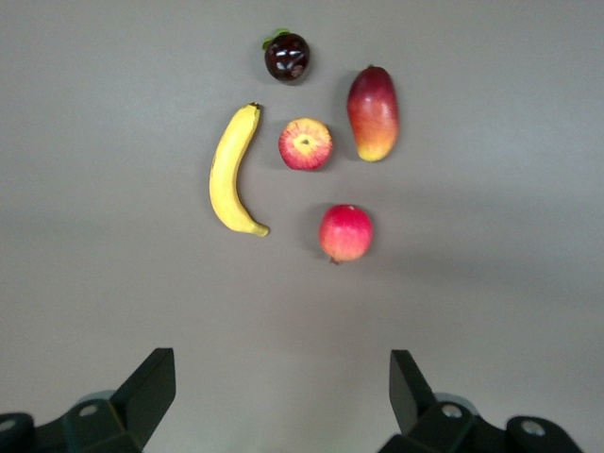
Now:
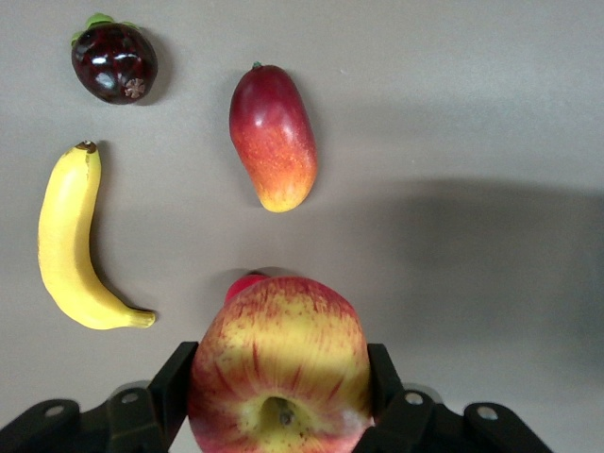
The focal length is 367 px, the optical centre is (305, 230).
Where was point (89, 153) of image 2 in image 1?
[256, 109]
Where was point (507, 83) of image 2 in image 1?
[529, 95]
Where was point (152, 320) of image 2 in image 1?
[265, 232]
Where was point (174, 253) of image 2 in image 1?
[289, 186]
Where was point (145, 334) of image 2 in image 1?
[259, 242]
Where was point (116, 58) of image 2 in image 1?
[291, 53]
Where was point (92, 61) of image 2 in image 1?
[277, 54]
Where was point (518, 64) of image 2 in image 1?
[538, 83]
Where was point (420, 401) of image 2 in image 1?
on the gripper
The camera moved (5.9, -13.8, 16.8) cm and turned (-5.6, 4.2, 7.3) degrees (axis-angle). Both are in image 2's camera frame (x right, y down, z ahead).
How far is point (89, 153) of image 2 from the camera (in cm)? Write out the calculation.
Same point in image 1: (256, 109)
Lens distortion: small
Corrected for the turn = (256, 109) rotated by (5.6, -4.2, -7.3) degrees = (208, 75)
Parallax in x = 208 − 89 = 119 px
Pixels from centre = 208 − 305 = -97 px
Depth = (focal length × move right − pixels from centre × move ahead) ÷ parallax = (367 × 5.9 − (-97) × 16.8) ÷ 119 = (2165.3 − (-1629.6)) ÷ 119 = 3794.9 ÷ 119 = 31.9 cm
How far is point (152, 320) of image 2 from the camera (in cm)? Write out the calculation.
Same point in image 1: (265, 232)
Lens distortion: small
Corrected for the turn = (265, 232) rotated by (5.6, -4.2, -7.3) degrees = (236, 203)
Parallax in y = 203 − 320 = -117 px
Pixels from centre = 203 − 230 = -27 px
Depth = (focal length × move down − pixels from centre × move ahead) ÷ parallax = (367 × (-13.8) − (-27) × 16.8) ÷ (-117) = (-5064.6 − (-453.6)) ÷ (-117) = -4611 ÷ (-117) = 39.4 cm
